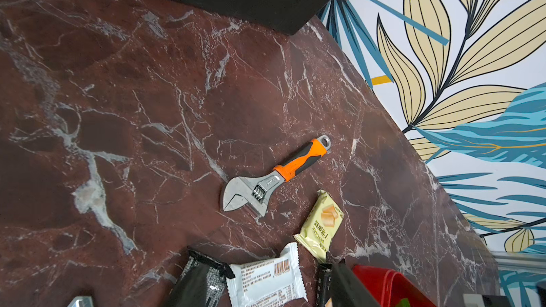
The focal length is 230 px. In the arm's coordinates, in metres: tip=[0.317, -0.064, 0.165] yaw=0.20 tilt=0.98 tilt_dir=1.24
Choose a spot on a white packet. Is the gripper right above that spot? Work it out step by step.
White packet: pixel (267, 284)
Spot straight below the gripper: (168, 249)
Offset right in the picture ≈ 0.098 m
Offset up in the picture ≈ -0.034 m
Picture right, in the arm's axes = (cos(yaw), sin(yaw)) = (cos(0.20), sin(0.20)) = (0.980, 0.199)
Picture up, in the arm's axes = (-sin(yaw), cos(yaw)) = (-0.199, 0.980)
Move = offset right × picture right + offset up × picture up = 0.098 × (0.980, 0.199) + (-0.034) × (-0.199, 0.980) = (0.103, -0.014) m
New position = tip + move = (0.317, -0.064) + (0.103, -0.014) = (0.420, -0.078) m
Length of the move = √(0.103² + (-0.014)²) = 0.104 m
Lined up (within 0.02 m)? 0.104 ≥ 0.02, so no
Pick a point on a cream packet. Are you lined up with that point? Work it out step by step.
Cream packet: pixel (321, 224)
Spot straight below the gripper: (168, 249)
Offset right in the picture ≈ 0.185 m
Offset up in the picture ≈ 0.022 m
Picture right, in the arm's axes = (cos(yaw), sin(yaw)) = (cos(0.20), sin(0.20)) = (0.980, 0.199)
Picture up, in the arm's axes = (-sin(yaw), cos(yaw)) = (-0.199, 0.980)
Move = offset right × picture right + offset up × picture up = 0.185 × (0.980, 0.199) + 0.022 × (-0.199, 0.980) = (0.177, 0.058) m
New position = tip + move = (0.317, -0.064) + (0.177, 0.058) = (0.494, -0.006) m
Length of the move = √(0.177² + 0.058²) = 0.186 m
Lined up (within 0.02 m)? 0.186 ≥ 0.02, so no
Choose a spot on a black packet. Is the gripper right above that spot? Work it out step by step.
Black packet: pixel (324, 269)
Spot straight below the gripper: (168, 249)
Offset right in the picture ≈ 0.184 m
Offset up in the picture ≈ -0.029 m
Picture right, in the arm's axes = (cos(yaw), sin(yaw)) = (cos(0.20), sin(0.20)) = (0.980, 0.199)
Picture up, in the arm's axes = (-sin(yaw), cos(yaw)) = (-0.199, 0.980)
Move = offset right × picture right + offset up × picture up = 0.184 × (0.980, 0.199) + (-0.029) × (-0.199, 0.980) = (0.186, 0.008) m
New position = tip + move = (0.317, -0.064) + (0.186, 0.008) = (0.503, -0.056) m
Length of the move = √(0.186² + 0.008²) = 0.186 m
Lined up (within 0.02 m)? 0.186 ≥ 0.02, so no
